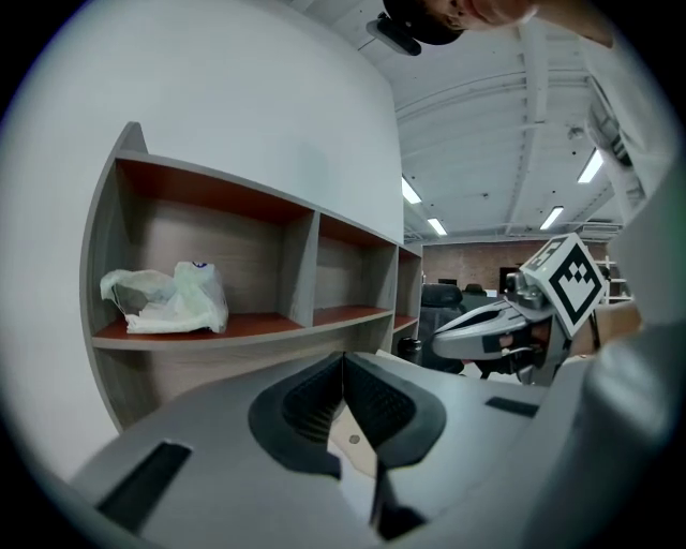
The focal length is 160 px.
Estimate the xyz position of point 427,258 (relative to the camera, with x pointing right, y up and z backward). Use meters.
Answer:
(2.790, 0.493, -4.996)

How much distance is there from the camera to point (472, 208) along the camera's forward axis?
2.890m

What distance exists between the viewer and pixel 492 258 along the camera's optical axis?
12.111 ft

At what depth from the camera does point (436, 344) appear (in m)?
0.161

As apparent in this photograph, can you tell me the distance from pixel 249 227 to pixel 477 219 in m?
4.889

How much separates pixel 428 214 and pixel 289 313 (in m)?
4.281

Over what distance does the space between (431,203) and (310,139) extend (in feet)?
11.512

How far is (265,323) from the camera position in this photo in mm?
260

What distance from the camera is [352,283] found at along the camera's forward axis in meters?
0.540

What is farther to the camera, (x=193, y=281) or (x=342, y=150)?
(x=342, y=150)

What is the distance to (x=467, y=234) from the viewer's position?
4100mm

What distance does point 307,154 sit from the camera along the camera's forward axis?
39.9 cm

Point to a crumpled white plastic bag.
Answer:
(166, 301)

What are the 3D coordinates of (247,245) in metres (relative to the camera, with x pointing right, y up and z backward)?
(-0.199, 0.060, -0.305)

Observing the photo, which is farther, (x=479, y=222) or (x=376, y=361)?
(x=479, y=222)

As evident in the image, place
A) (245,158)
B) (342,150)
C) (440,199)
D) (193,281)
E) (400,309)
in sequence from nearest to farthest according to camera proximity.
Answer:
(193,281) < (245,158) < (342,150) < (400,309) < (440,199)

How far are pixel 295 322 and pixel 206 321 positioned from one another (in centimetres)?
15.6

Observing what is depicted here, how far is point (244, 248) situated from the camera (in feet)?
0.991
